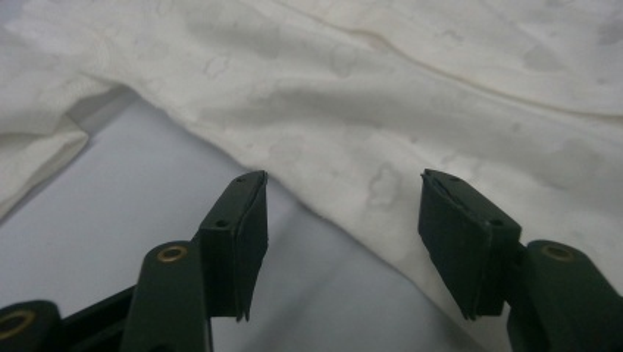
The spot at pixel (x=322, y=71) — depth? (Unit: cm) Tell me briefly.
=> The estimated depth of the spot at pixel (x=322, y=71) from the camera is 15.5 cm.
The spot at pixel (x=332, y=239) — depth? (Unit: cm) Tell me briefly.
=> The estimated depth of the spot at pixel (x=332, y=239) from the camera is 11.4 cm.
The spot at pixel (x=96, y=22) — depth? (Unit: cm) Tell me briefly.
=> The estimated depth of the spot at pixel (x=96, y=22) from the camera is 20.5 cm.
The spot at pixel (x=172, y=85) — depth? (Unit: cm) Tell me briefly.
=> The estimated depth of the spot at pixel (x=172, y=85) from the camera is 16.4 cm.
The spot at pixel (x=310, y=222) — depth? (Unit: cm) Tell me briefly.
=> The estimated depth of the spot at pixel (x=310, y=222) from the camera is 11.9 cm.
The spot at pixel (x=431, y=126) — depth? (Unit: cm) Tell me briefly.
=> The estimated depth of the spot at pixel (x=431, y=126) from the camera is 13.3 cm.
